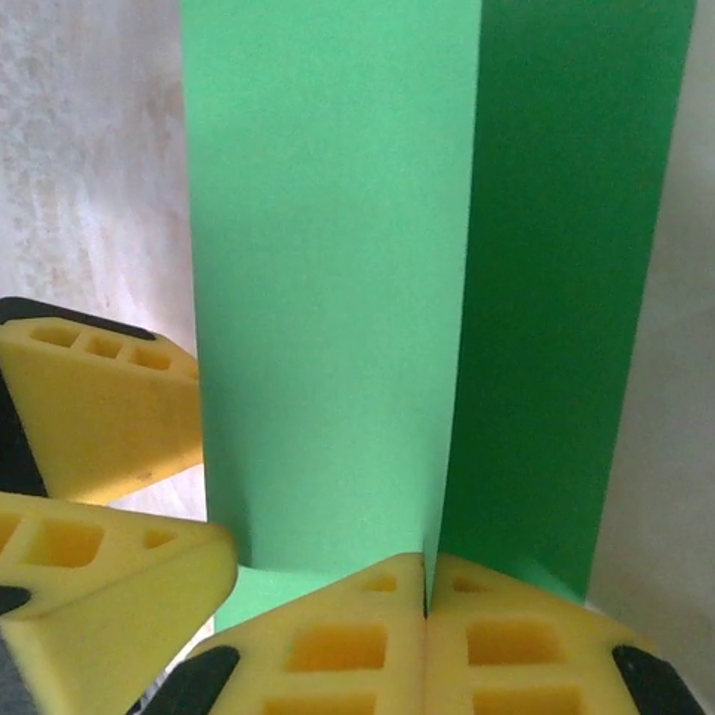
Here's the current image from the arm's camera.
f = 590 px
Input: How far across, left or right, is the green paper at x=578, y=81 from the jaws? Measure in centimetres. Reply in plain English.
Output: The lateral shift required before the jaws line up with the green paper at x=578, y=81 is 1.9 centimetres right.
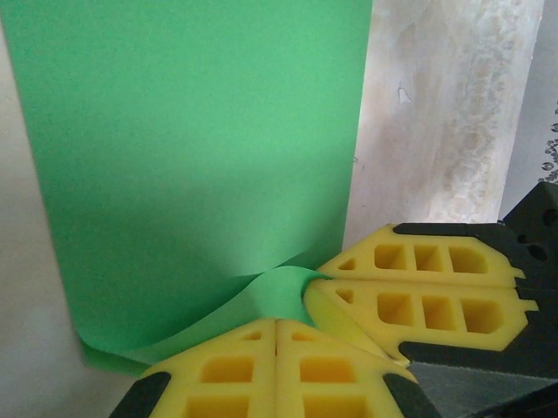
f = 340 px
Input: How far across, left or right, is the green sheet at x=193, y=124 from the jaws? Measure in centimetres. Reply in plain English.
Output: The lateral shift required before the jaws line up with the green sheet at x=193, y=124 is 1.8 centimetres left.
